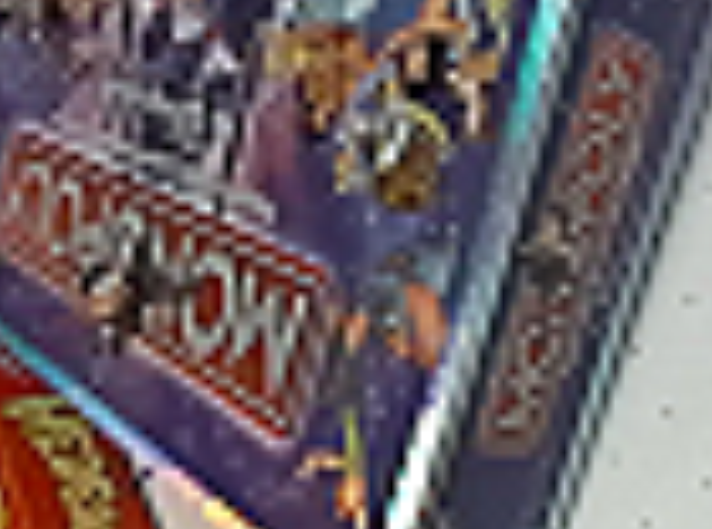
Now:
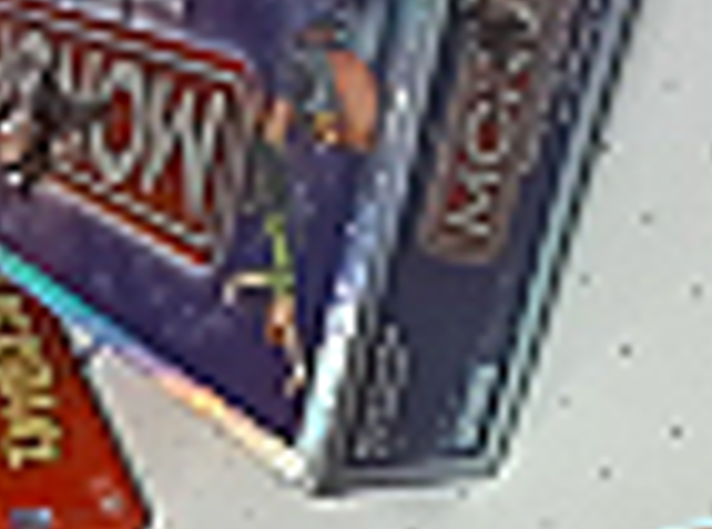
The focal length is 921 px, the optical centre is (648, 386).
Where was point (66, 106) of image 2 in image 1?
[158, 279]
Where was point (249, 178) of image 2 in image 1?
[329, 371]
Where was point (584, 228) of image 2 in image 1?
[614, 413]
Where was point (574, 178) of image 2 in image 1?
[606, 371]
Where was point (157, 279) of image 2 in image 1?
[237, 446]
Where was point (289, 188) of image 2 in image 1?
[362, 388]
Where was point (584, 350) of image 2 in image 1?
[610, 522]
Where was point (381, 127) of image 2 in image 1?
[446, 354]
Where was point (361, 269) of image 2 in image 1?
[422, 470]
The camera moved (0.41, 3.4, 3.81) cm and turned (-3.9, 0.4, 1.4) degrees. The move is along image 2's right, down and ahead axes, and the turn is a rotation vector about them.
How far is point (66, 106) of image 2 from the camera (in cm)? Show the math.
In image 1: (158, 279)
Lens distortion: small
Corrected for the turn = (158, 279) rotated by (3.9, -0.4, -1.4) degrees = (142, 227)
Shift in y = 227 - 106 = 121 px
Pixels from centre = 227 - 386 = -159 px
Depth = (focal length × move down - pixels from centre × move ahead) / shift = (921 × 3.4 - (-159) × 3.81) / 121 = (3131.4 - (-605.79)) / 121 = 3737.19 / 121 = 30.9 cm
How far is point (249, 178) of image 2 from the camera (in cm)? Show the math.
In image 1: (329, 371)
Lens distortion: small
Corrected for the turn = (329, 371) rotated by (3.9, -0.4, -1.4) degrees = (320, 316)
Shift in y = 316 - 178 = 138 px
Pixels from centre = 316 - 386 = -70 px
Depth = (focal length × move down - pixels from centre × move ahead) / shift = (921 × 3.4 - (-70) × 3.81) / 138 = (3131.4 - (-266.7)) / 138 = 3398.1 / 138 = 24.6 cm
